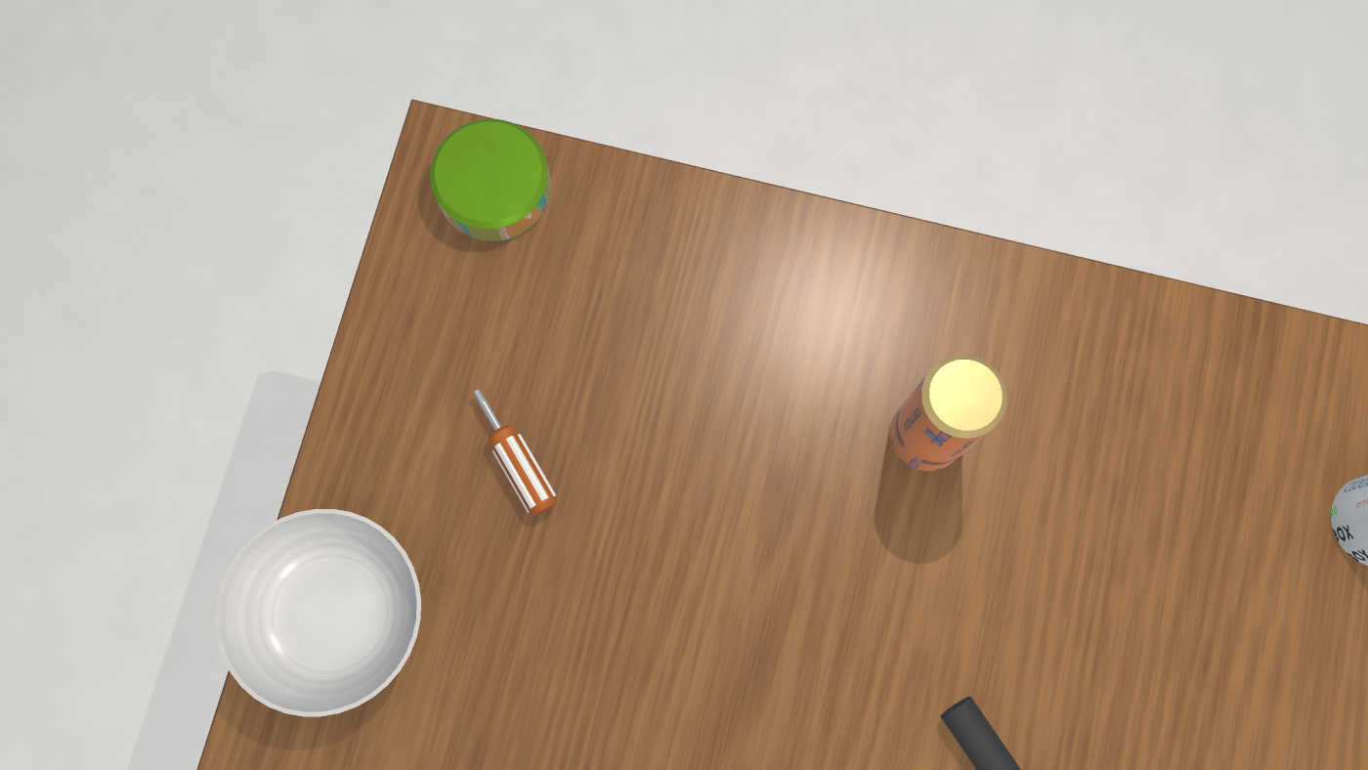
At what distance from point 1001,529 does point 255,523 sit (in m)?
0.978

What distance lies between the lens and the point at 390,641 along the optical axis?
895mm

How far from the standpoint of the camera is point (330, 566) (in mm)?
913

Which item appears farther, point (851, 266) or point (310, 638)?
point (851, 266)

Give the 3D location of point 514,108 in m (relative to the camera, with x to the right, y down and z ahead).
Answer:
(-0.218, -0.355, 1.690)

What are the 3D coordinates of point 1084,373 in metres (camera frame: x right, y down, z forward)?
(0.290, -0.008, 0.951)

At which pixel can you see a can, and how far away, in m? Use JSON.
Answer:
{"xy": [491, 180], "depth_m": 0.945}

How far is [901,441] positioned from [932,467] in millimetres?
34

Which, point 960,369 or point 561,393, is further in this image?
point 561,393

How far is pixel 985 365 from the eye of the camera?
814 millimetres

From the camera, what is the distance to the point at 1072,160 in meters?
1.678

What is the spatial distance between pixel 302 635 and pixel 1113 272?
0.636 m

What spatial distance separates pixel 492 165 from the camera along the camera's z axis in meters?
0.948

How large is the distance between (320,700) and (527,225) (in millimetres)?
361

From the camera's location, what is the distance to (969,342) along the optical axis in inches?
37.64

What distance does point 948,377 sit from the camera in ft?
2.665

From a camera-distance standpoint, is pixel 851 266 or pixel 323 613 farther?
pixel 851 266

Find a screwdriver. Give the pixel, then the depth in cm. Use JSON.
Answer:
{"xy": [519, 464], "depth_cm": 91.2}

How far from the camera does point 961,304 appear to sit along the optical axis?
96.3 centimetres
